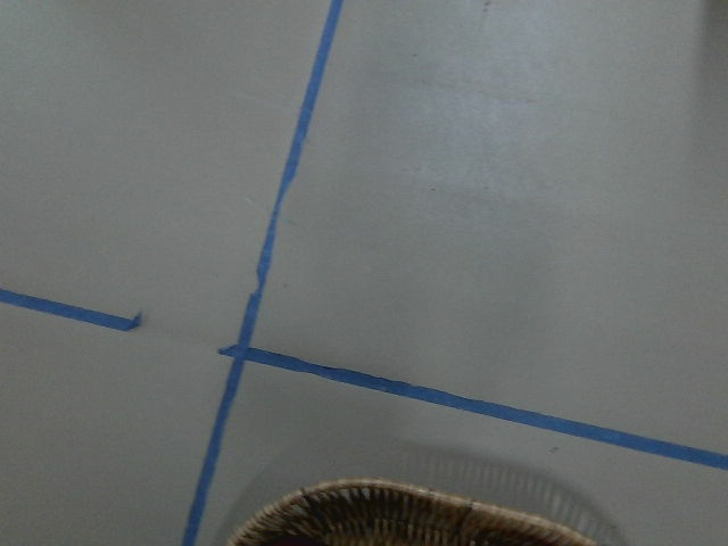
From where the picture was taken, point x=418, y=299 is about 15.8 inches away.
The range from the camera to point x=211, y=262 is 16.4 inches.
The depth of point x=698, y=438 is 14.7 inches.
